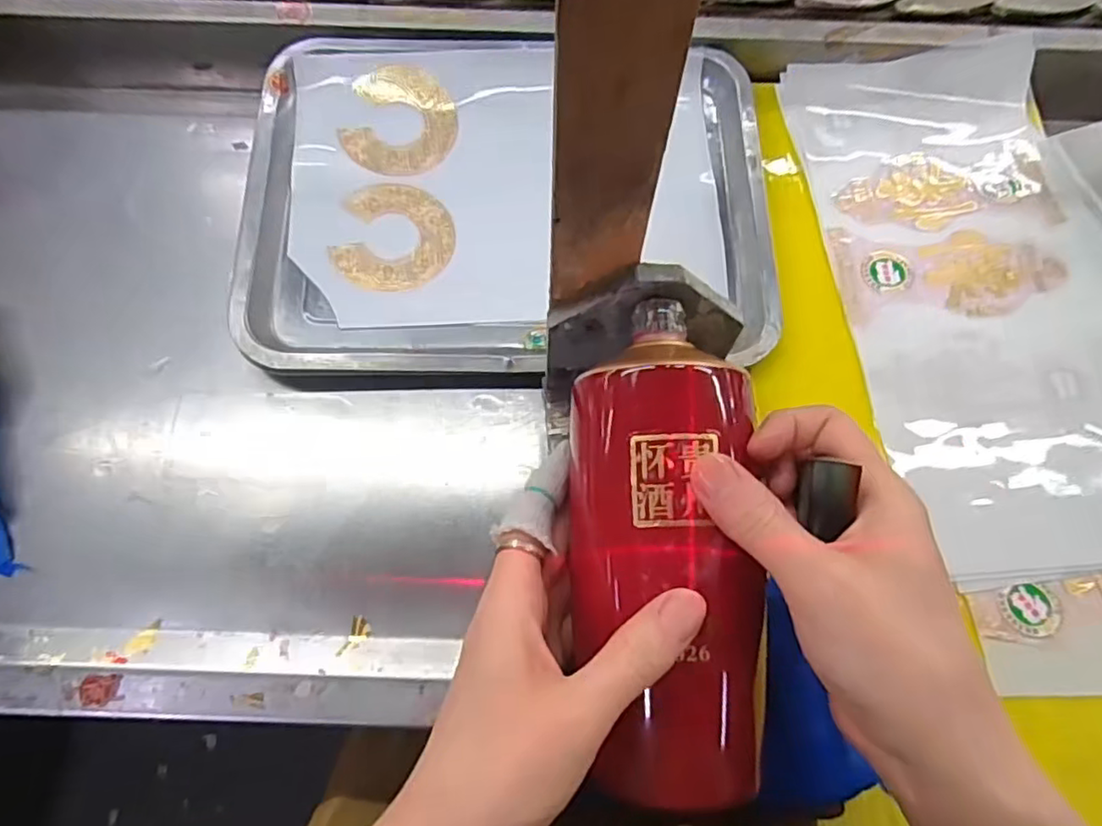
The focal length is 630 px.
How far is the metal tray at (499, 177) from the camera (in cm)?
43.7
